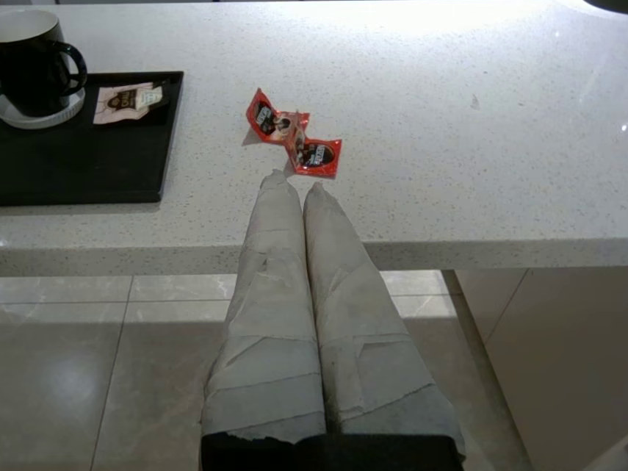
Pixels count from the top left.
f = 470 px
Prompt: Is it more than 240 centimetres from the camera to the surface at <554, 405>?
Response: No.

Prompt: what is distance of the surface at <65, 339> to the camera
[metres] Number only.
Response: 1.33

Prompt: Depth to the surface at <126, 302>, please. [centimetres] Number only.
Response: 143

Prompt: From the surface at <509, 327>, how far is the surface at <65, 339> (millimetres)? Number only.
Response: 1231

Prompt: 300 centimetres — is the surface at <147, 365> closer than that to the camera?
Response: Yes.

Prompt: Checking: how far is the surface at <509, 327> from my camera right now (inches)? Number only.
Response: 50

